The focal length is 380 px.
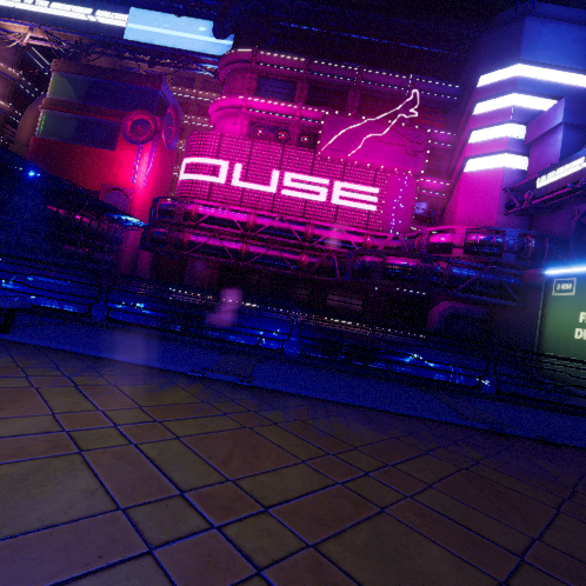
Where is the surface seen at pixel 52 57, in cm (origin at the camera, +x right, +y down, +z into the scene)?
(-3699, -3634, 5489)

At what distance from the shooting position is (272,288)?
1372 inches

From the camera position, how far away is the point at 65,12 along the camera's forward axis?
40.3 meters

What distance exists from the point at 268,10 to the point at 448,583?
5016 centimetres

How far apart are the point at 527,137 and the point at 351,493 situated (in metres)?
33.1

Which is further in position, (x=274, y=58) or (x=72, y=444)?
(x=274, y=58)

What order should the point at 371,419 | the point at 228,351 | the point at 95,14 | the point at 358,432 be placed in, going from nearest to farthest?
the point at 358,432
the point at 371,419
the point at 228,351
the point at 95,14

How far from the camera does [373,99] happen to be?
35230mm

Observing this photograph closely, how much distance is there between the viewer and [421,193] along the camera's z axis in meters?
34.3

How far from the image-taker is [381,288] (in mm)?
33953

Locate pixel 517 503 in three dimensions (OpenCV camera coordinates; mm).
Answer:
(2159, 2007, 3817)

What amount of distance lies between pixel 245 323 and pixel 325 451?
17909 mm

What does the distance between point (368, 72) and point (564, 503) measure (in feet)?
124

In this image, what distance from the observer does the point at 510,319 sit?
24376 millimetres

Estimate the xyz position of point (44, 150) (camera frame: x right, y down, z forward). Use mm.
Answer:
(-28669, -16558, 41930)

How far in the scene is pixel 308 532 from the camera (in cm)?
270

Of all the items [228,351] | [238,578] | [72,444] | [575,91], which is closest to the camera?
[238,578]

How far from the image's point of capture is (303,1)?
38.8 metres

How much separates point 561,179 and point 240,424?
1015 inches

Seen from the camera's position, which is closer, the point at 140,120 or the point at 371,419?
the point at 371,419

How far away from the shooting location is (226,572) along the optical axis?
7.18 feet

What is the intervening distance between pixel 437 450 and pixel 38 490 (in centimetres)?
426

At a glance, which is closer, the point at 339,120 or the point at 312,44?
the point at 339,120
